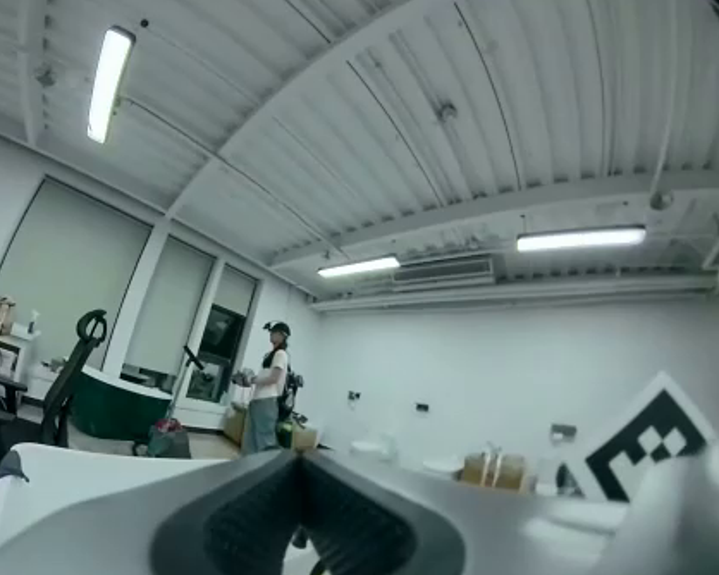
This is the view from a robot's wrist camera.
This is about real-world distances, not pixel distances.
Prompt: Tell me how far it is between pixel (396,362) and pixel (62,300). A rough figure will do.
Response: 437 centimetres

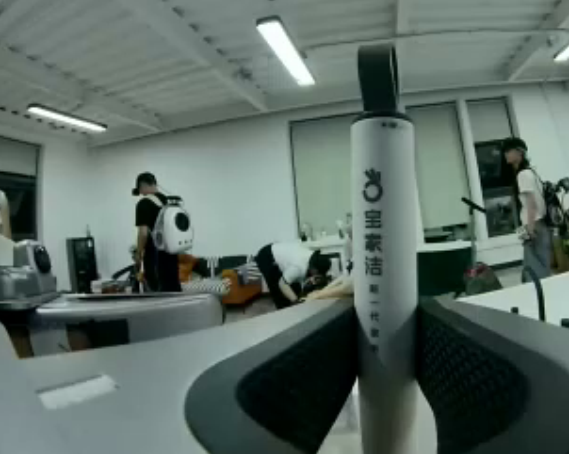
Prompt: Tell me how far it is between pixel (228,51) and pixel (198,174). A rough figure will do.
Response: 219 centimetres

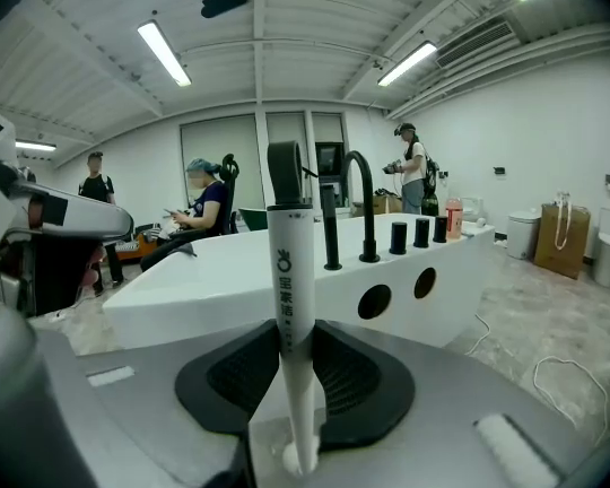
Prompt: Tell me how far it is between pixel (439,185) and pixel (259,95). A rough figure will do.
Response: 367 centimetres

